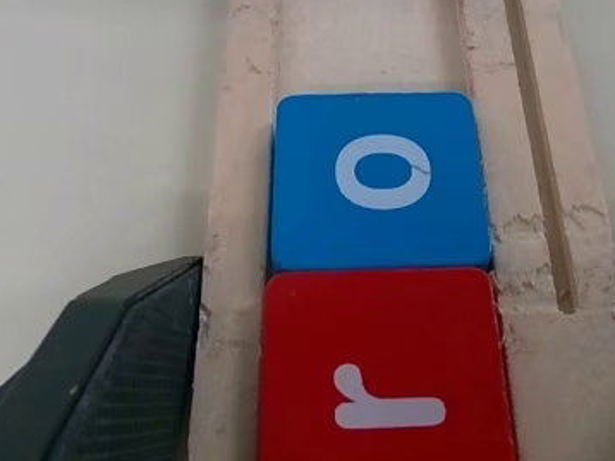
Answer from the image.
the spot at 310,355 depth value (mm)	84
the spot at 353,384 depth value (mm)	82
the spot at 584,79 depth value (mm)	127
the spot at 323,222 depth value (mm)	94
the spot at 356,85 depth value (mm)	113
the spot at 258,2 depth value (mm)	125
